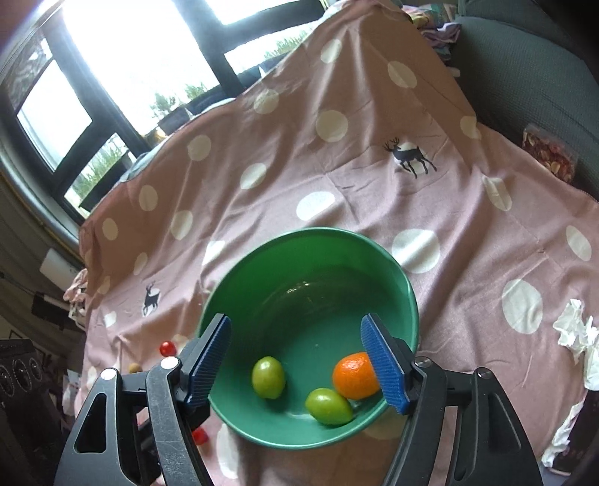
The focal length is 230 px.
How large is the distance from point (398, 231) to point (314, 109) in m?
0.33

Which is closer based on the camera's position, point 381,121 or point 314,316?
point 314,316

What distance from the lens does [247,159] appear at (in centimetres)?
48.1

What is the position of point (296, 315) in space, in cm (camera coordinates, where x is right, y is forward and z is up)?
(-0.2, 26.9, -7.0)

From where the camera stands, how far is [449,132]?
0.32 meters

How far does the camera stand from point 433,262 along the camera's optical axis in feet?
0.80

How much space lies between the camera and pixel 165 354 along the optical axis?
30.1 cm

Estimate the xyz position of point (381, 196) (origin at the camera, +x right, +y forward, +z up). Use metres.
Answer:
(0.131, 0.340, 0.094)

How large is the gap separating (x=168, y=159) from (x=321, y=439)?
642 millimetres

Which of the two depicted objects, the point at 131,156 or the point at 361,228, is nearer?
the point at 361,228

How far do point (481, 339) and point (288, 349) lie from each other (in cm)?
21.5

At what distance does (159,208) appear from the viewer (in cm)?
52.8

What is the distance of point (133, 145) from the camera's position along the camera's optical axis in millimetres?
875

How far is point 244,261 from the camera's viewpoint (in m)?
0.25

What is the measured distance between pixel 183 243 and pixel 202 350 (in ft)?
1.47

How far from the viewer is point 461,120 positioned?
1.057 ft

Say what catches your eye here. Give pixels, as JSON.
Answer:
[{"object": "crumpled white tissue", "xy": [577, 337]}]

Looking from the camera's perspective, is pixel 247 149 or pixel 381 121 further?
pixel 247 149
